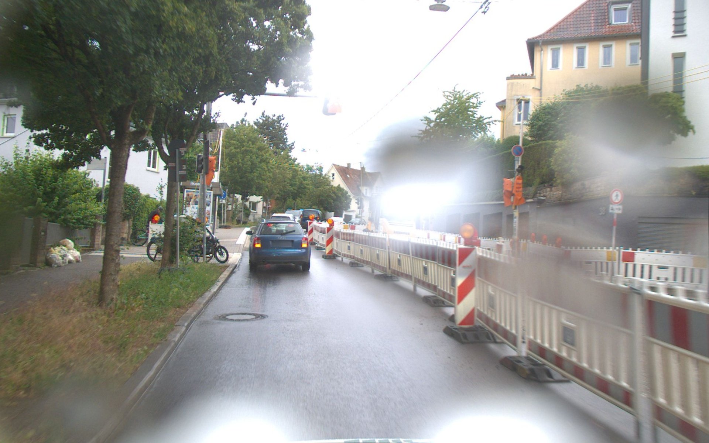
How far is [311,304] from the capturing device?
10.6m

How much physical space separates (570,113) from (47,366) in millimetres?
32598

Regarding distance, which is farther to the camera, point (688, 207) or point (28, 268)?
point (688, 207)

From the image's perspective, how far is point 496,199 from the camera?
27.8 m

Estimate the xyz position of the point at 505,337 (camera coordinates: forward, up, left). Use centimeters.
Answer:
(704, -135, -172)

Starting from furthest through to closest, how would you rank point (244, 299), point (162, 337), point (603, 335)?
point (244, 299)
point (162, 337)
point (603, 335)

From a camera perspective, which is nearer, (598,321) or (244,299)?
(598,321)

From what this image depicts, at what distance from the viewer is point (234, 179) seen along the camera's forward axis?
47.9 m

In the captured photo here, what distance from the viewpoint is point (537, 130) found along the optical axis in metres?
34.3

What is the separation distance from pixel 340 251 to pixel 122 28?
54.8 feet

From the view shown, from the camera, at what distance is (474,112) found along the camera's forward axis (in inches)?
2384

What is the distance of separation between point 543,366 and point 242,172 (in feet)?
147

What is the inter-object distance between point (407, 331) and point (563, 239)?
12258 mm

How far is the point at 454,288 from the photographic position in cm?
990

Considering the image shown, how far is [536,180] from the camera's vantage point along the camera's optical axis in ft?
79.6

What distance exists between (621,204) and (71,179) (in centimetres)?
1570

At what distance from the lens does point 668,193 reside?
1783 centimetres

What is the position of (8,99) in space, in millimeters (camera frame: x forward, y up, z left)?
(6958, 1322, 4109)

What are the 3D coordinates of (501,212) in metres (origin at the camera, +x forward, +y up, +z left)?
(26.93, 0.25, -6.36)

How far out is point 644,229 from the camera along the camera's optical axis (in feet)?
59.4

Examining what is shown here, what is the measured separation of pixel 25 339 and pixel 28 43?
2.98m

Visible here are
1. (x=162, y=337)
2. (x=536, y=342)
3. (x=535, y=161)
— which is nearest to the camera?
(x=536, y=342)

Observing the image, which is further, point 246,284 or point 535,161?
point 535,161
